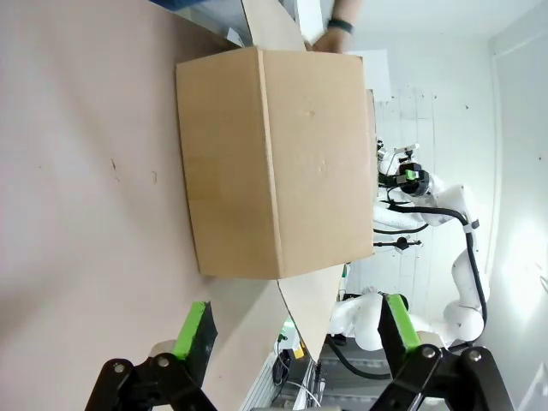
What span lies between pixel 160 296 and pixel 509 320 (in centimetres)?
341.4

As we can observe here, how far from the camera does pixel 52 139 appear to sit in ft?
0.577

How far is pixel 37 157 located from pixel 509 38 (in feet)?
10.725

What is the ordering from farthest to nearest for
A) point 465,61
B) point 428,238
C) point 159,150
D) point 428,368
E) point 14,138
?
1. point 428,238
2. point 465,61
3. point 159,150
4. point 14,138
5. point 428,368

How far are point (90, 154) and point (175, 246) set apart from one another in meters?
0.141

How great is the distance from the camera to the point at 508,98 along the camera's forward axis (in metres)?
2.200

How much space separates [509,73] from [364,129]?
9.749 ft

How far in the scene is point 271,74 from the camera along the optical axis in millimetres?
292

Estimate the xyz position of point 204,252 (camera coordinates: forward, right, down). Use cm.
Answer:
(35.7, -8.2, 4.9)

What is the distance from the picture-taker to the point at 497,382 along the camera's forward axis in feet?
0.211

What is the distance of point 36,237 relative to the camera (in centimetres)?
16.4

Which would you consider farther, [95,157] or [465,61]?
[465,61]

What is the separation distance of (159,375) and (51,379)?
6.20 inches

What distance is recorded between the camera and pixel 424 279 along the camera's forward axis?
10.056 ft

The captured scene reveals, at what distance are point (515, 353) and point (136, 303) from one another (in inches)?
136.20

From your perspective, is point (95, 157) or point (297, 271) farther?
point (297, 271)

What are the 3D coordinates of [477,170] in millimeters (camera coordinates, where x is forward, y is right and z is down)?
(2545, 1968, -381)

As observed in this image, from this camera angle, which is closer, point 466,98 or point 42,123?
point 42,123

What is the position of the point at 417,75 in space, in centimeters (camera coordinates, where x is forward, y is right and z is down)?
(250.9, 134.3, -125.8)

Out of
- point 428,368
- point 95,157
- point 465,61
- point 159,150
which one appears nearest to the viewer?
point 428,368

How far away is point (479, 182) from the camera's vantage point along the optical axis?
101.00 inches

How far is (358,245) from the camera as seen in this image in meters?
0.369

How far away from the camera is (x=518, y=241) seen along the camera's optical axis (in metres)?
2.298
